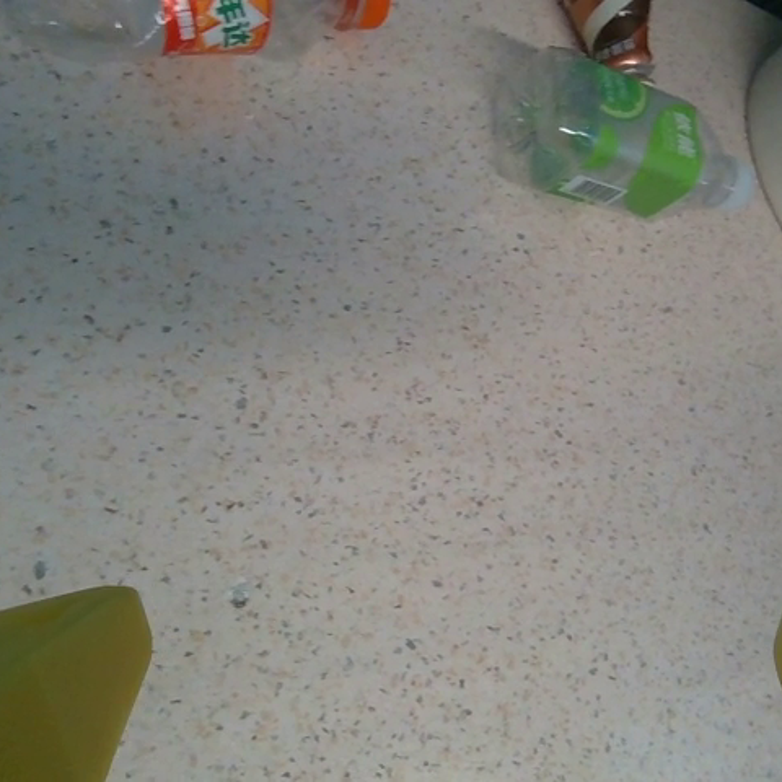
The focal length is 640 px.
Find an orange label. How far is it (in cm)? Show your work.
Pixel: (199, 25)
Endpoints: (166, 27), (269, 27)
Span in pixels = 269 - 166 = 103 px
True span ~ 3.8 cm
Depth = focal length * true span / span in pixels = 640 * 3.8 / 103 = 23.6 cm
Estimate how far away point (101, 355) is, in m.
0.224
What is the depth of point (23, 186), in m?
0.223
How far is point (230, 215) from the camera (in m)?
0.259
